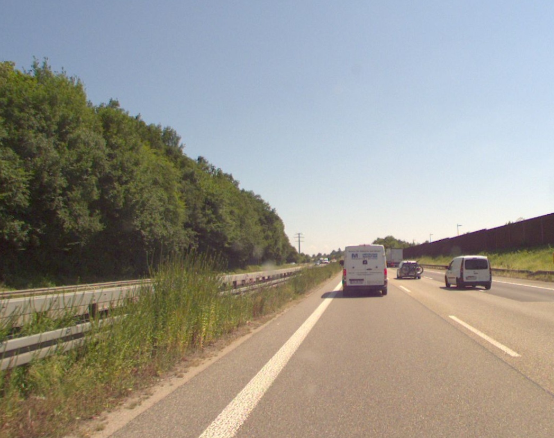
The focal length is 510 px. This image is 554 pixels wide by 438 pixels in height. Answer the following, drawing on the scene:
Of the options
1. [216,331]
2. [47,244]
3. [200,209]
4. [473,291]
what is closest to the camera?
[216,331]

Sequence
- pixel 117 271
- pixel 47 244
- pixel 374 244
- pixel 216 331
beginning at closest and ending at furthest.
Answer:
1. pixel 216 331
2. pixel 374 244
3. pixel 47 244
4. pixel 117 271

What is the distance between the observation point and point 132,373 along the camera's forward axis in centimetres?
717

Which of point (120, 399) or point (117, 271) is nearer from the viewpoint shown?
point (120, 399)

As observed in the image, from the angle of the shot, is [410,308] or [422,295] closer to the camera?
[410,308]

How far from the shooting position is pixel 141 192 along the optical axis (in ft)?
176

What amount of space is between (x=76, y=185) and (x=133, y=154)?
7.07 metres

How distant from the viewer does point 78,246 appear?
155ft

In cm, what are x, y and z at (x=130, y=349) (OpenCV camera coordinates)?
(-214, 199, 810)

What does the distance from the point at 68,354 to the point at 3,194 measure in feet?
116

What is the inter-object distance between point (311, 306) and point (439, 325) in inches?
261

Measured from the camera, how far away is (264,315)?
49.4 ft

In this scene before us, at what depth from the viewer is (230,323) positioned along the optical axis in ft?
38.1

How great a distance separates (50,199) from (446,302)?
3384cm

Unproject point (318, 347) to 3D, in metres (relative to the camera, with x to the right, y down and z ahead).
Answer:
(0.80, 2.30, 9.09)

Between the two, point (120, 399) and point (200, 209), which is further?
point (200, 209)

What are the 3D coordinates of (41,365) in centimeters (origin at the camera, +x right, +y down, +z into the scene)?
(-270, 172, 640)

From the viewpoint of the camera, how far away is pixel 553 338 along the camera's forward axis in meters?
9.04

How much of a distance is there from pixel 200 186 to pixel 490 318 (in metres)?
71.1

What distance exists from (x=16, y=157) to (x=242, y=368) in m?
35.8

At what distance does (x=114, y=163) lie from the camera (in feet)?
161

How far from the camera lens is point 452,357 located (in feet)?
25.4

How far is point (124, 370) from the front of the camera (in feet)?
22.4
